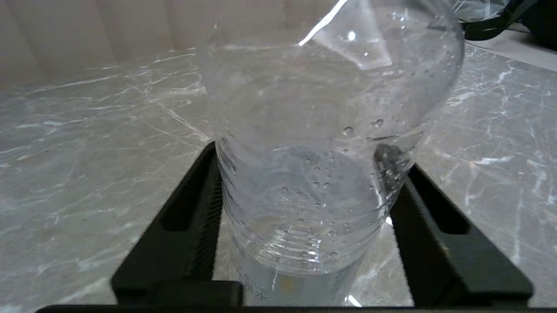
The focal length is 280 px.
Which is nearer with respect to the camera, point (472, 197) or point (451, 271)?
point (451, 271)

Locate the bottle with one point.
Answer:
[322, 131]

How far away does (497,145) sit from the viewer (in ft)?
0.86

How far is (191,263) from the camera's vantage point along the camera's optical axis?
0.215ft

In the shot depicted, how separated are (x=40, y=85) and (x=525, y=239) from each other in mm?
460

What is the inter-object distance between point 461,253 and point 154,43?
0.42m

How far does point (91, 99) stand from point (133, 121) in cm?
6.9

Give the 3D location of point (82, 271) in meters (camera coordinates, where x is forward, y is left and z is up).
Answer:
(0.153, 0.106, -0.062)

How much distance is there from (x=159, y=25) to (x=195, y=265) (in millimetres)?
397

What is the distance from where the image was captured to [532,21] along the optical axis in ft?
1.56

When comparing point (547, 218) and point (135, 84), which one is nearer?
point (547, 218)

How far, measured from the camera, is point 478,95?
0.34m

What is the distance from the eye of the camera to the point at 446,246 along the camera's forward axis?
72mm

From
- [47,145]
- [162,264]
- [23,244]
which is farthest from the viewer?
[47,145]

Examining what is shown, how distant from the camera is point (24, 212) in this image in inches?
7.08

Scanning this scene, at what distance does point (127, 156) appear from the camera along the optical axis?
0.744 ft

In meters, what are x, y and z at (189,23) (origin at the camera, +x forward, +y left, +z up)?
(0.403, 0.125, 0.192)

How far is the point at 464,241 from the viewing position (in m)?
0.07
